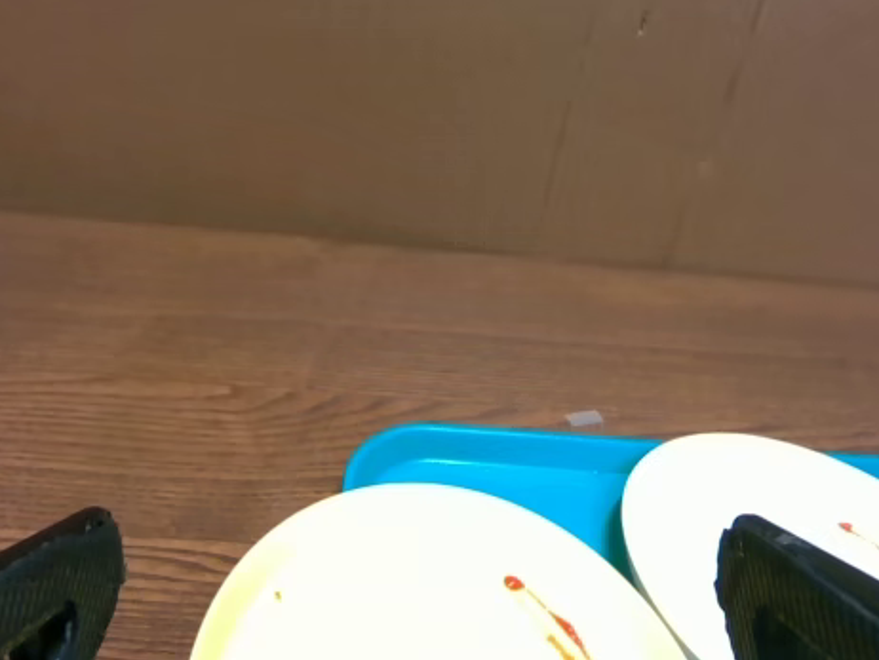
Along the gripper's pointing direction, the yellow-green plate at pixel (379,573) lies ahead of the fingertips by 12 centimetres.
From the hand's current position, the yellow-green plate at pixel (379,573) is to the left.
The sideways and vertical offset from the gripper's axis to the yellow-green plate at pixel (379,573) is 2 centimetres to the left and 15 centimetres down.
